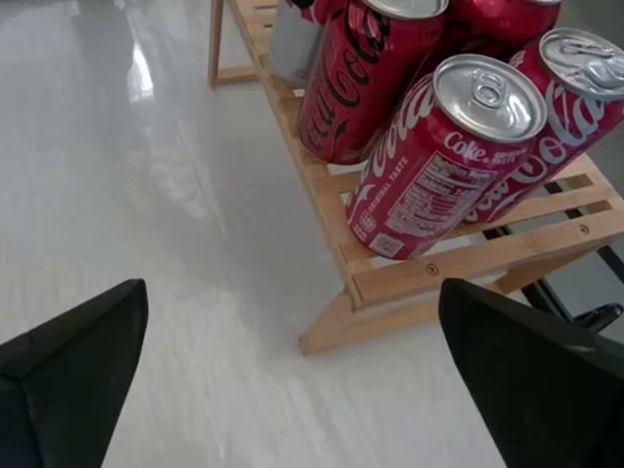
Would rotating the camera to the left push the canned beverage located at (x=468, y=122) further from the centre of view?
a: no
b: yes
b

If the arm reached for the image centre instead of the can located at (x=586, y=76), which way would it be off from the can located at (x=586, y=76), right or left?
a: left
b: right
a

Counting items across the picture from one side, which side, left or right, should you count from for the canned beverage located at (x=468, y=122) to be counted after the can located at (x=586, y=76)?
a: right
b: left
a

